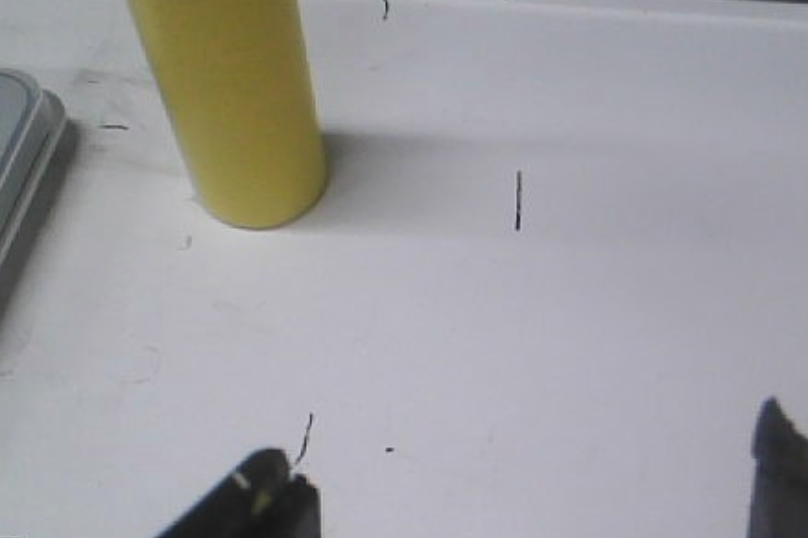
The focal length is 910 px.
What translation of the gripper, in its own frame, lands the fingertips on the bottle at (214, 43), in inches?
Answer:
Using the gripper's own axes, the move from the fingertips to the bottle at (214, 43) is 4.5 inches to the left, 1.1 inches up and 9.5 inches forward.
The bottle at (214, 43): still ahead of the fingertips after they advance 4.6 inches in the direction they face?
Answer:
Yes
